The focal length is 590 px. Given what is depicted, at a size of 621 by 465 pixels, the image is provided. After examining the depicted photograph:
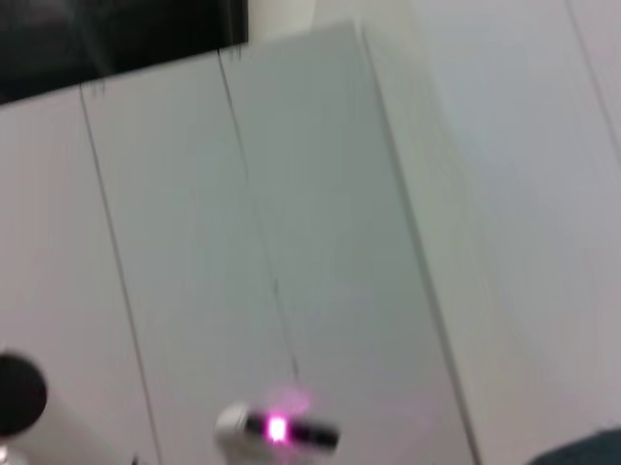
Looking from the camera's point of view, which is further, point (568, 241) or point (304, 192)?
point (304, 192)

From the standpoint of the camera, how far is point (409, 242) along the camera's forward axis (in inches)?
57.73

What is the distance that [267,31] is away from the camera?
9.702 feet

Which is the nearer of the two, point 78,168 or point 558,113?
point 558,113

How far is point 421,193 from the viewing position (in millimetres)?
1324

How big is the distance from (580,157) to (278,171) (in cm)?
86.3

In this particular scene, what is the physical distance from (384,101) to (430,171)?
0.288 meters

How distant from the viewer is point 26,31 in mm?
3804

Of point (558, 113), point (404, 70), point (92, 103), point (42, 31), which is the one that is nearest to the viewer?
point (558, 113)

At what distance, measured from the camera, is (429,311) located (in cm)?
144.4

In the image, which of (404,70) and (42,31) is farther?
(42,31)

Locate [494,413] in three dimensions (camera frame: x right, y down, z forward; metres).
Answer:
(0.360, 0.363, 1.203)

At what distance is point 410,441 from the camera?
4.606 ft

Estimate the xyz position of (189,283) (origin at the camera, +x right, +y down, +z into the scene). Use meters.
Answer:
(-0.315, 0.120, 1.453)

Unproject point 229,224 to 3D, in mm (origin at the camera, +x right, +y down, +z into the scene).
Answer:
(-220, -27, 1471)

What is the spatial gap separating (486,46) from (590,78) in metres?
0.234

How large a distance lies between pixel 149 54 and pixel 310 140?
3.250 m

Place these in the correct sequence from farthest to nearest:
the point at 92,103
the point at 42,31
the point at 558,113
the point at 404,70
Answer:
the point at 42,31, the point at 92,103, the point at 404,70, the point at 558,113

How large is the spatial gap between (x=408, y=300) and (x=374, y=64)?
1.946 feet

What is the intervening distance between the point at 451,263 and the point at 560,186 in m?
0.465

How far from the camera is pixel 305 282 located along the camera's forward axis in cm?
145.4

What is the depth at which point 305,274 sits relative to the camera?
4.777 feet

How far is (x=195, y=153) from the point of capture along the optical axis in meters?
1.494
